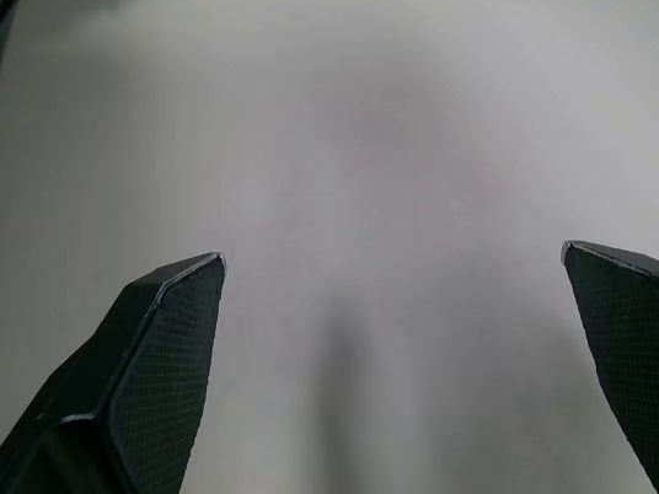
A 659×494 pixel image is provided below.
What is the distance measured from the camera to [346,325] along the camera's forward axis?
0.162m

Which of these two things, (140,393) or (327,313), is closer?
(140,393)

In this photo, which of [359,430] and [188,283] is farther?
[359,430]

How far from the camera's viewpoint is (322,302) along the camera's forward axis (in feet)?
0.545

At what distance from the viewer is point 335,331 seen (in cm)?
16.0

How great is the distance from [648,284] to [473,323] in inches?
3.54

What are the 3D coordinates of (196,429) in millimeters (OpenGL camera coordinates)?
(-22, -30, -82)

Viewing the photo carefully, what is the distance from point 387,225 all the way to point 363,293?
0.033 m

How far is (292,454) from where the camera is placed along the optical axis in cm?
13.6

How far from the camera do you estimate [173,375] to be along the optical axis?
7.4cm

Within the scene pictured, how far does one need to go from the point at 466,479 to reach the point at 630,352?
0.075 m

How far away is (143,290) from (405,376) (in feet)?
0.327

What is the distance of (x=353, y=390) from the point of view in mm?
149

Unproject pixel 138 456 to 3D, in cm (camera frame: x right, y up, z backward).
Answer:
(-2.4, -2.7, -6.3)

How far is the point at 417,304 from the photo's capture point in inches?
6.56

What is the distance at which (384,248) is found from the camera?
182 millimetres

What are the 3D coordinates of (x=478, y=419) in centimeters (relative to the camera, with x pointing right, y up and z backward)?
(4.4, -5.1, -14.2)

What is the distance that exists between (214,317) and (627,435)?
75mm

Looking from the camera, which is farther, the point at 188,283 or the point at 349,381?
the point at 349,381

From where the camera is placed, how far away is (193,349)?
8.3 centimetres

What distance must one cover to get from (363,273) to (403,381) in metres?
0.041
